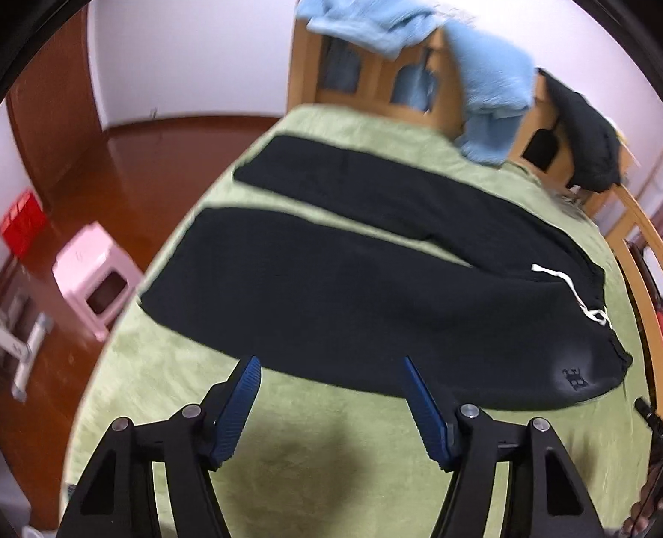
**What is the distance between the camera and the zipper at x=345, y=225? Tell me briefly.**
No zipper in view, so I can't say.

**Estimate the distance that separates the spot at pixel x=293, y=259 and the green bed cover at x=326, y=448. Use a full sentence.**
Between the spot at pixel x=293, y=259 and the green bed cover at x=326, y=448, the distance is 24.2 centimetres.

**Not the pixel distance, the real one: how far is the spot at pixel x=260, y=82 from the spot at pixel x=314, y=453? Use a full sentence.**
The spot at pixel x=260, y=82 and the spot at pixel x=314, y=453 are 179.8 centimetres apart.

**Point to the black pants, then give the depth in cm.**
x=336, y=267, 35.6 centimetres

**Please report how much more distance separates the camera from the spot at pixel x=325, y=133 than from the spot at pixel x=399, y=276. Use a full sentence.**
The depth offset of the spot at pixel x=325, y=133 relative to the spot at pixel x=399, y=276 is 26.5 centimetres.

